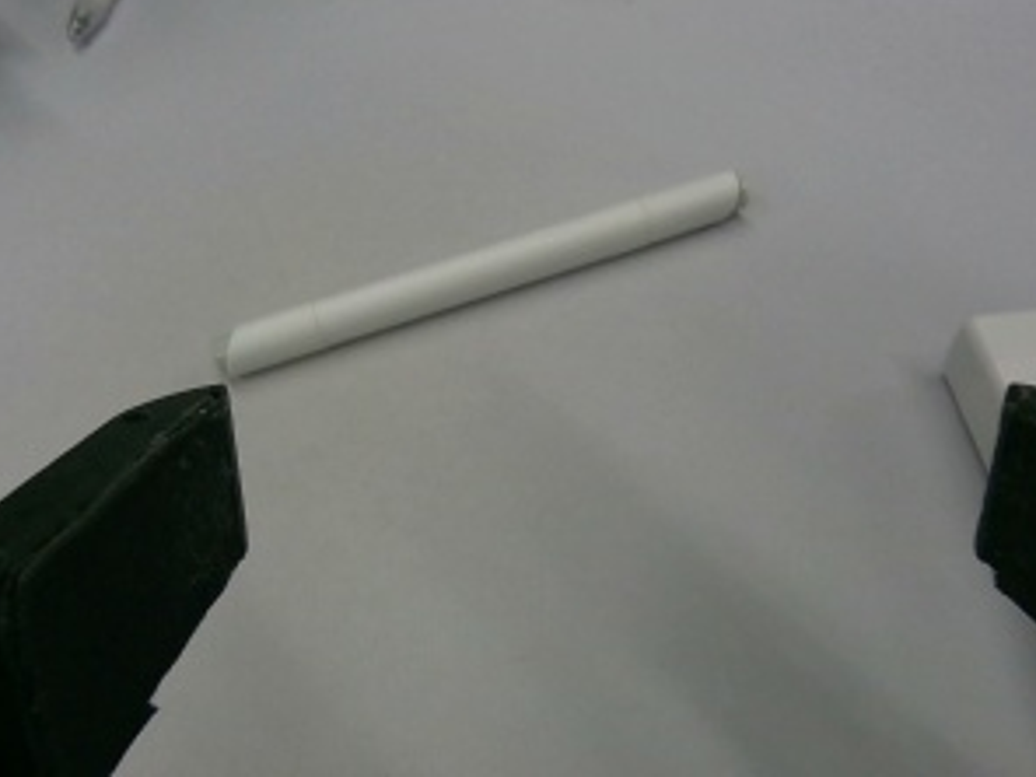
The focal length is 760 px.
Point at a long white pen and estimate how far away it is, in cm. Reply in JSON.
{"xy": [691, 208], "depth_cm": 20.7}
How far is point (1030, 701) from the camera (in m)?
0.134
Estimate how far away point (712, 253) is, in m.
0.205
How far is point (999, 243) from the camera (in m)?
0.195
